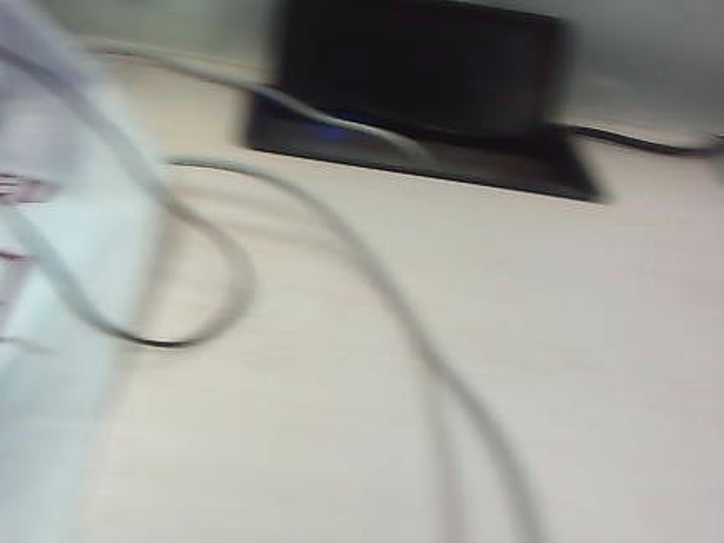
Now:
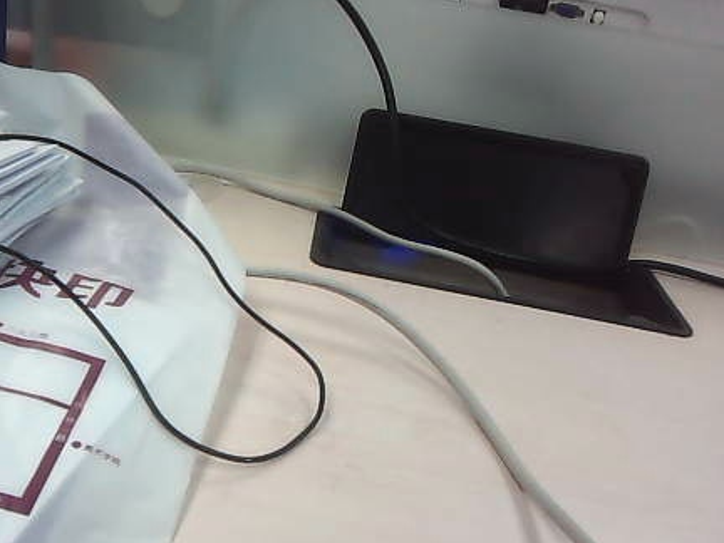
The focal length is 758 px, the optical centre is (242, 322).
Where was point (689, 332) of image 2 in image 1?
[596, 197]
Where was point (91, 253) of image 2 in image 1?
[10, 149]
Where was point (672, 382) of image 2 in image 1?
[574, 247]
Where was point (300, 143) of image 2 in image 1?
[227, 17]
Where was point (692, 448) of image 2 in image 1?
[583, 308]
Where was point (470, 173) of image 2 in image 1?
[395, 45]
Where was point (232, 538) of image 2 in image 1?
[156, 414]
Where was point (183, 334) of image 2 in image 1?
[106, 227]
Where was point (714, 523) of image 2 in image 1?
[593, 375]
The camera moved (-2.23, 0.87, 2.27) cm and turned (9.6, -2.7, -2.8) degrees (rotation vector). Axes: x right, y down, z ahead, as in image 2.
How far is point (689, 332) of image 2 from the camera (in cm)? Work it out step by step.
Same point in image 1: (596, 197)
Lens distortion: small
With the camera's turn undone = (596, 197) rotated by (-9.6, 2.7, 2.8) degrees = (639, 342)
Disparity in x = 639 - 689 = -50 px
Pixels from centre = 639 - 242 = 397 px
Depth = (focal length · move right - pixels from centre · move ahead) / disparity = (758 · (-2.23) - 397 · 2.27) / (-50) = (-1690.34 - 901.19) / (-50) = -2591.53 / (-50) = 51.8 cm
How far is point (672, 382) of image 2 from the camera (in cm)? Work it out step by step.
Same point in image 1: (574, 247)
Lens distortion: small
With the camera's turn undone = (574, 247) rotated by (-9.6, 2.7, 2.8) degrees = (618, 392)
Disparity in x = 618 - 672 = -54 px
Pixels from centre = 618 - 242 = 376 px
Depth = (focal length · move right - pixels from centre · move ahead) / disparity = (758 · (-2.23) - 376 · 2.27) / (-54) = (-1690.34 - 853.52) / (-54) = -2543.86 / (-54) = 47.1 cm
